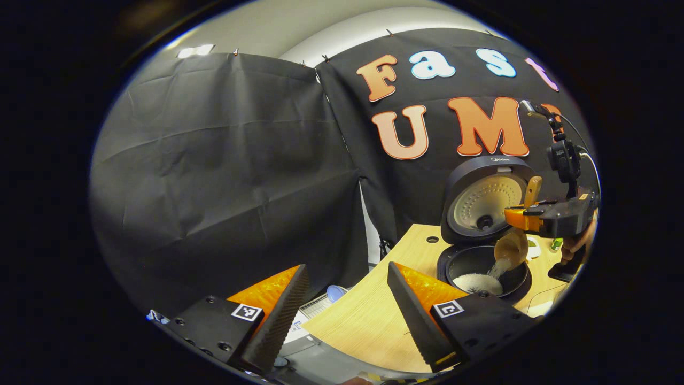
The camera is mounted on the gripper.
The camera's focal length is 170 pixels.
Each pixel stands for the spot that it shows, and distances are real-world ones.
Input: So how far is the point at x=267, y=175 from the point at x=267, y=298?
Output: 0.677 meters
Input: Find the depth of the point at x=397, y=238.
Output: 1.283 meters
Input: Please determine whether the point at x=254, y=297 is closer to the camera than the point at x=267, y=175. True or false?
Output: true
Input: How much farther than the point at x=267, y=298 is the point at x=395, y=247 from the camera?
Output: 0.624 meters
